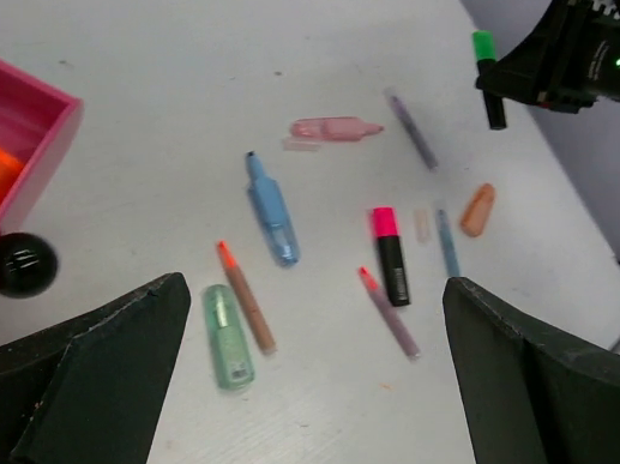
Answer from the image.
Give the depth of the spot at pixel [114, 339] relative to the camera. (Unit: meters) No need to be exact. Looks like 0.10 m.
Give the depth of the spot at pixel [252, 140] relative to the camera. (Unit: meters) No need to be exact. Looks like 0.47 m.
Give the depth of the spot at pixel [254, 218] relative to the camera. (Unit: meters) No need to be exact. Looks like 0.44 m.
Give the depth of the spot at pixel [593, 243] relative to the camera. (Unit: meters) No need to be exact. Looks like 0.67 m.
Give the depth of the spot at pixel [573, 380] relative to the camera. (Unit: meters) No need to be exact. Looks like 0.07 m.
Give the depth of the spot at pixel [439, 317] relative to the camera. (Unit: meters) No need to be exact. Looks like 0.50 m.
